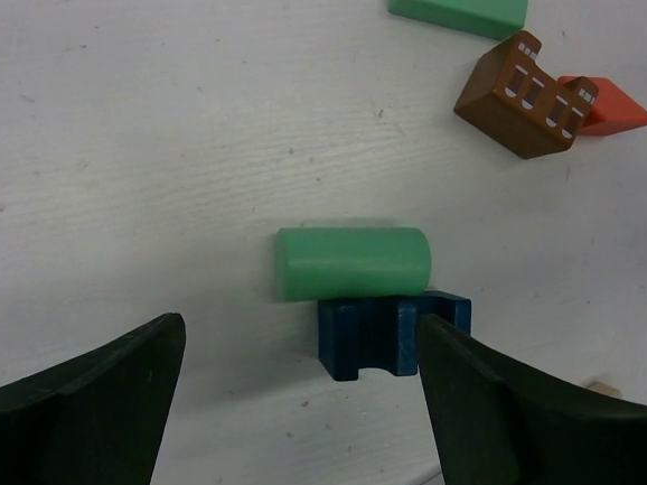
Q: In the image, does the red block at (615,106) appear up or down from the blue notched block at (391,334)?
A: up
Q: Can you say whether moving the gripper left would take it away from the blue notched block at (391,334)? (yes/no)
A: yes
Q: Where the brown arch block at (524,96) is the reference, is the blue notched block at (391,334) right or left of it in the photo?
A: left
Q: Looking at this image, is the red block at (615,106) placed to the right or the left of the blue notched block at (391,334)?
A: right
Q: Would the gripper miss the green cylinder by more than 1.1 cm if it went straight ahead? (yes/no)
A: yes
Q: Would moving the gripper ahead by 6 cm carry its fingertips past the brown arch block at (524,96)? (yes/no)
A: no
